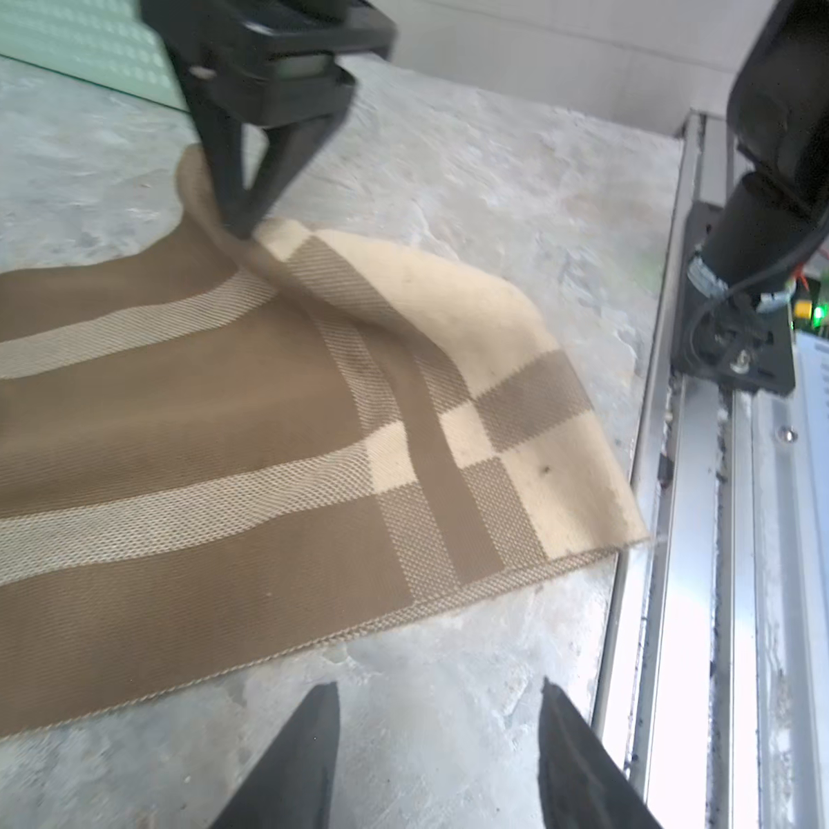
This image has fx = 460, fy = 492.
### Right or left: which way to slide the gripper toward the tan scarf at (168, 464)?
Easy: left.

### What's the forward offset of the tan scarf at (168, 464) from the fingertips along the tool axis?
119 millimeters from the fingertips.

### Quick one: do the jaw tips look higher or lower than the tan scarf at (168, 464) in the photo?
In the photo, the jaw tips appear lower than the tan scarf at (168, 464).

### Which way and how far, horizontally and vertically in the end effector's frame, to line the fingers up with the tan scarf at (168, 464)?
Move 124 millimeters left and 20 millimeters down.

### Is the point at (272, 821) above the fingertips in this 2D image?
No.

